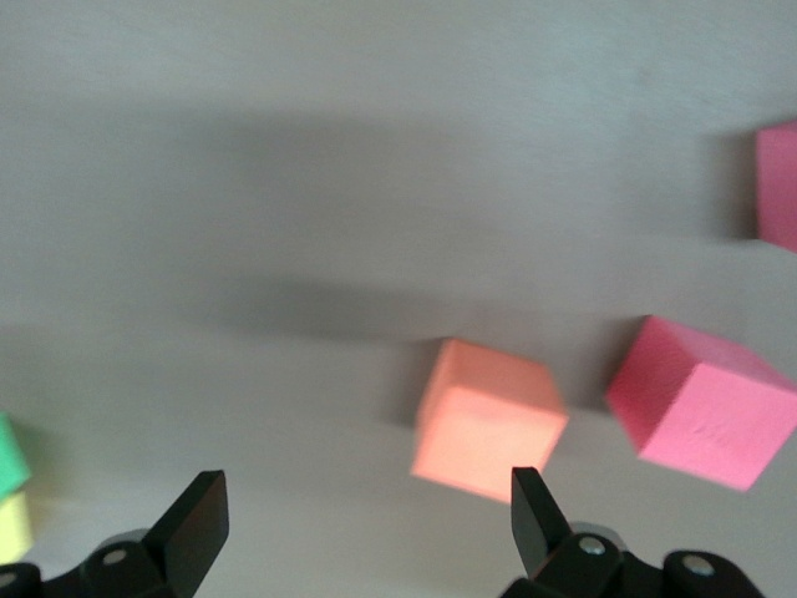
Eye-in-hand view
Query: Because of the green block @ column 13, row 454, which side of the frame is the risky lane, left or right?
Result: left
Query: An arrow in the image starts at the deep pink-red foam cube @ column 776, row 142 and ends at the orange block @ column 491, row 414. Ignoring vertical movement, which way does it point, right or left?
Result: left
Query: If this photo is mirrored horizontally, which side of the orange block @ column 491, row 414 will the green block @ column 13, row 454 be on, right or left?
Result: right
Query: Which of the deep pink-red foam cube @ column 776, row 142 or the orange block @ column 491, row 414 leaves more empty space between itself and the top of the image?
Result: the orange block
